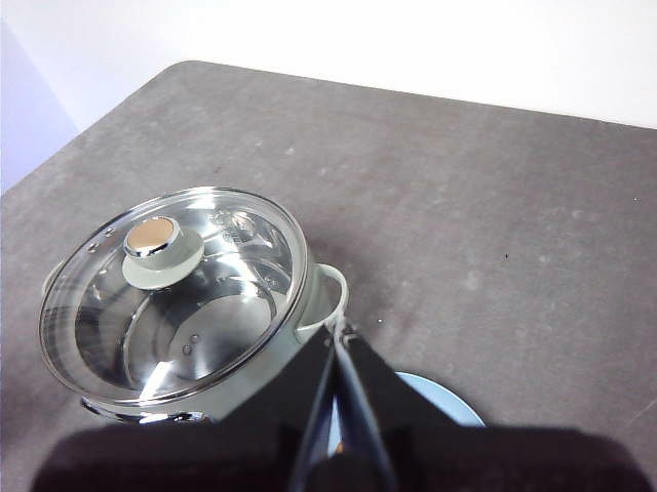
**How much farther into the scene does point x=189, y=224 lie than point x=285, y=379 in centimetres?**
Around 40.4 centimeters deeper.

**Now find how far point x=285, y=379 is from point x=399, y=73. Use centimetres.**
77.9 centimeters

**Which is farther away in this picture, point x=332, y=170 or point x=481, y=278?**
Farther: point x=332, y=170

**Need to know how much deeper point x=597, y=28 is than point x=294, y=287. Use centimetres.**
Something like 19.8 centimeters.

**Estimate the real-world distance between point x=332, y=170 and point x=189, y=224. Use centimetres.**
It's about 26.9 centimeters.

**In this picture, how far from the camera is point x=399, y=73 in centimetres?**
Roughly 79.3 centimeters.

